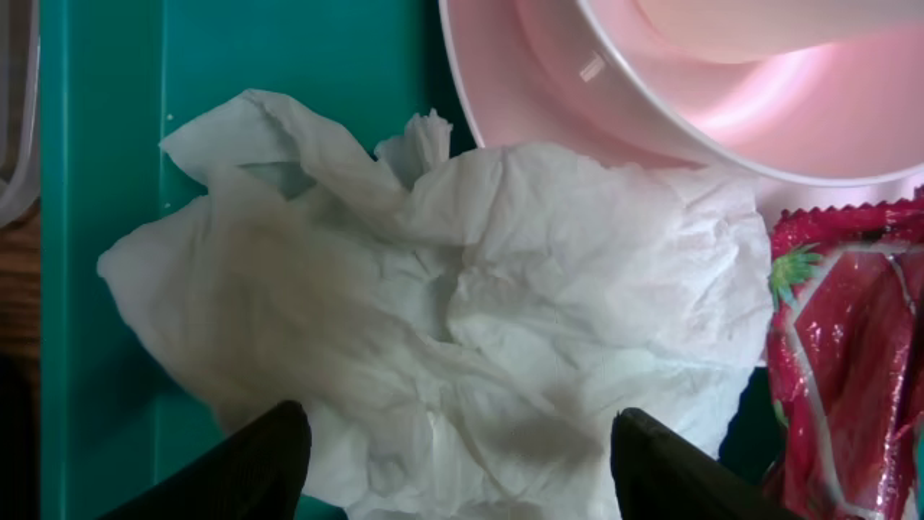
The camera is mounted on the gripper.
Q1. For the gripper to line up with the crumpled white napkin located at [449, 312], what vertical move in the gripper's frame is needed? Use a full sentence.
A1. The TCP, moving up or down in the tool frame to center on the crumpled white napkin, needs to go 19 mm up.

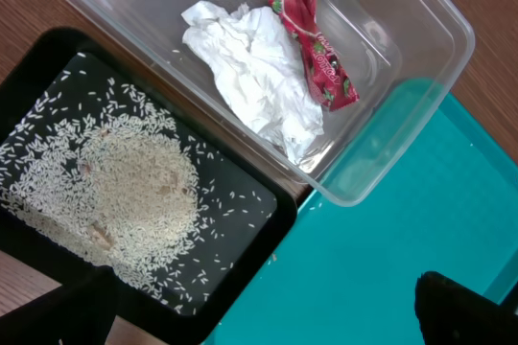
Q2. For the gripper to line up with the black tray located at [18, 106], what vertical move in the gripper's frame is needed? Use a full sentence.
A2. The TCP, moving up or down in the tool frame to center on the black tray located at [18, 106], needs to go 4 mm up.

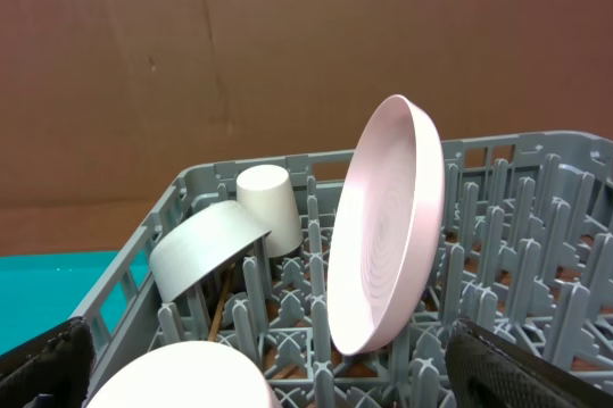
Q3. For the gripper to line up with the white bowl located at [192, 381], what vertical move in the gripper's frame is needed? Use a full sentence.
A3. The TCP, moving up or down in the tool frame to center on the white bowl located at [192, 381], needs to go 95 mm down.

